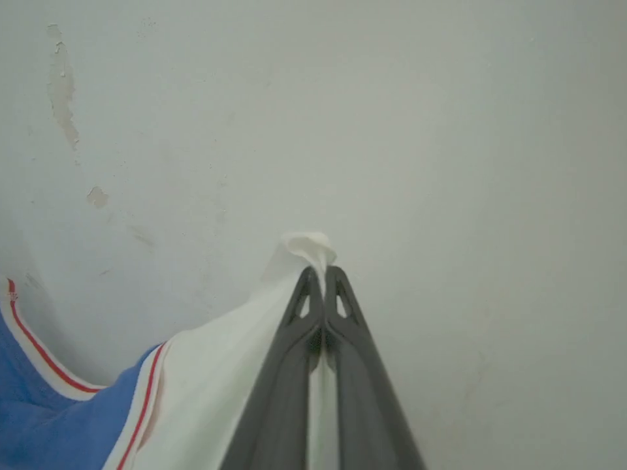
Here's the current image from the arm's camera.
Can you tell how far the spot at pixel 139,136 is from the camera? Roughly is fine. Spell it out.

twenty-three centimetres

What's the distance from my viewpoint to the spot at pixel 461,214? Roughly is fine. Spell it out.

twenty-one centimetres

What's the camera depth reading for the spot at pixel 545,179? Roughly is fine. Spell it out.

twenty centimetres

